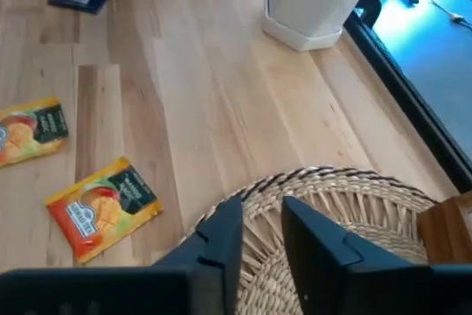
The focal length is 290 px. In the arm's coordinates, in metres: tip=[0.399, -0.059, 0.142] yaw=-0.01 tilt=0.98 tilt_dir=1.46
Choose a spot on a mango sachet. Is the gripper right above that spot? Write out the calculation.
Mango sachet: at (19, 132)
Spot straight below the gripper: (226, 287)
Offset right in the image ≈ -0.203 m
Offset up in the image ≈ 0.127 m
Image right, in the arm's axes = (cos(yaw), sin(yaw)) = (cos(-0.01), sin(-0.01)) = (1.000, -0.010)
Image up, in the arm's axes = (-sin(yaw), cos(yaw)) = (0.010, 1.000)
Move = offset right × image right + offset up × image up = -0.203 × (1.000, -0.010) + 0.127 × (0.010, 1.000) = (-0.202, 0.129) m
Target = tip + move = (0.399, -0.059) + (-0.202, 0.129) = (0.197, 0.070) m
Distance to move = √((-0.202)² + 0.129²) = 0.240 m
Lined up (within 0.02 m)? 0.240 ≥ 0.02, so no
